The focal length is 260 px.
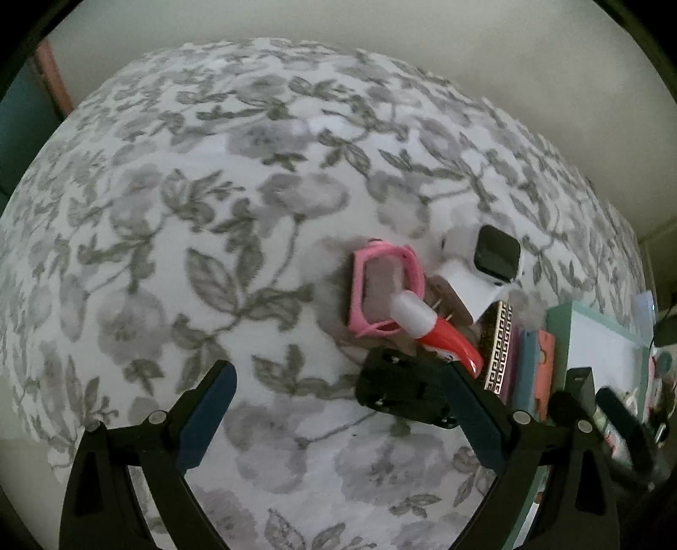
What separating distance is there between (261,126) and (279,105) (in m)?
0.06

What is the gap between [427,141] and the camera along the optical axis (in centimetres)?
21.2

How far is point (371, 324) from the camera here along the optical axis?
145 mm

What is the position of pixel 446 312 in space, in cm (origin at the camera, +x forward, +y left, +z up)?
(16.4, -7.3, -1.5)

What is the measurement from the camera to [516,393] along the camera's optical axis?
0.14 m

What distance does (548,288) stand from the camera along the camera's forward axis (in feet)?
0.60

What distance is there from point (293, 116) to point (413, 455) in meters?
0.30

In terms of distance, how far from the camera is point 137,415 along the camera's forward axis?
123mm

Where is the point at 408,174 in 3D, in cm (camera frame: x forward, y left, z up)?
(19.7, -6.0, 9.7)

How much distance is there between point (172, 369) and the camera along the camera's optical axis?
5.36 inches

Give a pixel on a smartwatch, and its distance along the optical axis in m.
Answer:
(497,254), 0.137 m

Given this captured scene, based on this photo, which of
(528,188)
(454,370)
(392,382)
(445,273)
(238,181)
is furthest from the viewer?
(528,188)

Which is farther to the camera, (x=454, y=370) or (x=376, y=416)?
(x=376, y=416)

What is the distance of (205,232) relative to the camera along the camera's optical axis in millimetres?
164

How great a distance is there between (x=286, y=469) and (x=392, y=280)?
0.14m

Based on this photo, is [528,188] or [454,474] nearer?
[454,474]

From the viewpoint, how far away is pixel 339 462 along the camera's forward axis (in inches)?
5.21

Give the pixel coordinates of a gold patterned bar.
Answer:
(499, 351)

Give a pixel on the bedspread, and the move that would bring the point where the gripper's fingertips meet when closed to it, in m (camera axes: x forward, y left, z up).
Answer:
(212, 212), offset (0.039, 0.092, 0.092)

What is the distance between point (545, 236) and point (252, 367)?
0.29 metres
